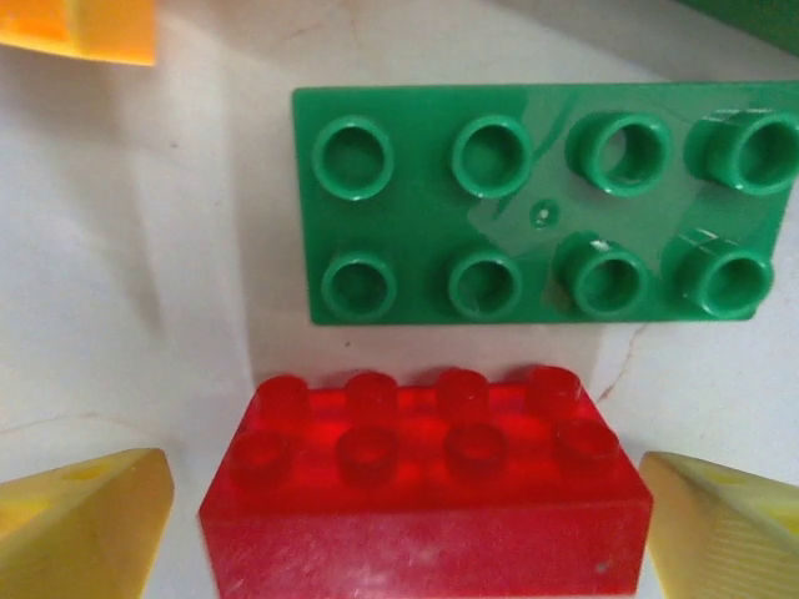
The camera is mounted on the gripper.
1. Turning the picture 90 degrees anticlockwise into portrait, which half would hold the green lego at [769, 19], the bottom or top?
top
2. From this camera angle, which side of the green two-by-four studded plastic brick at [490, 202] should you avoid searching to find the green lego at [769, 19]: left or right?
left
3. If the photo is rotated 90 degrees clockwise, which ends up farther right: the green lego at [769, 19] or the green two-by-four studded plastic brick at [490, 202]?
the green lego
